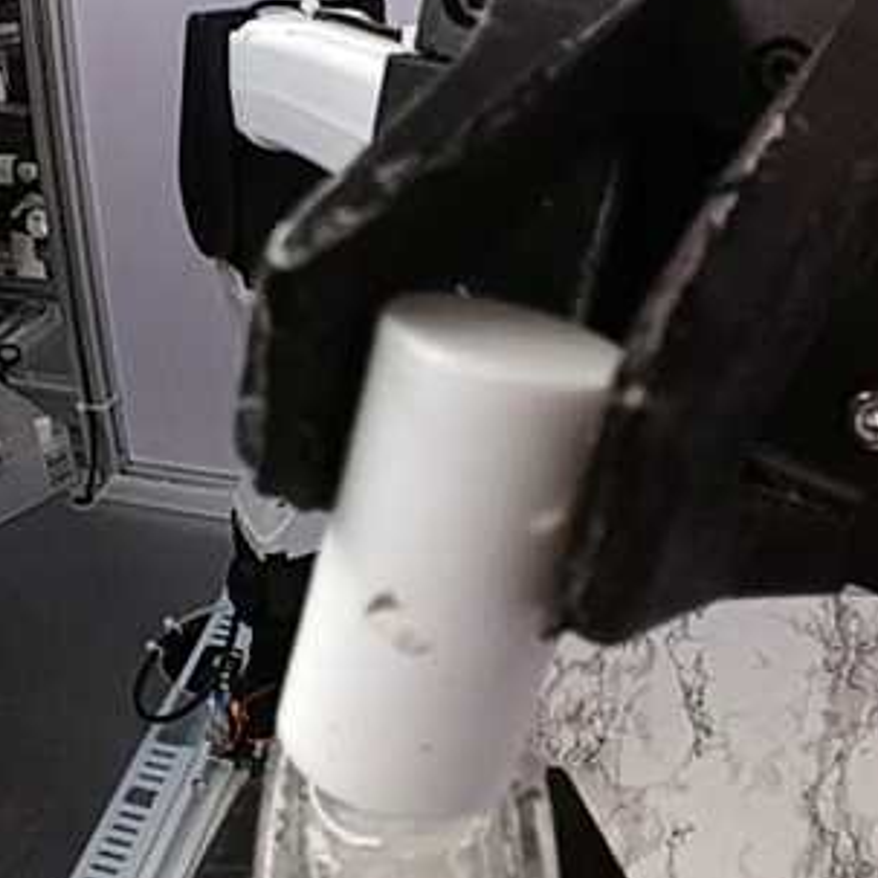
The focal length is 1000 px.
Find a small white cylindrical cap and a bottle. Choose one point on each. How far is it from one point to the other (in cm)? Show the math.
Small white cylindrical cap: pixel (424, 653), depth ≈ 5.5 cm
Bottle: pixel (404, 873), depth ≈ 6.2 cm
Difference across the image ≈ 1.9 cm
Depth difference = 6.2 − 5.5 = 0.7 cm
Total distance = √(difference across the image² + depth difference²) = √(1.9² + 0.7²) = 2.0 cm
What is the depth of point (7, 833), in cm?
54.1
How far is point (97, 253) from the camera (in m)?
0.830
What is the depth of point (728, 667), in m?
0.677
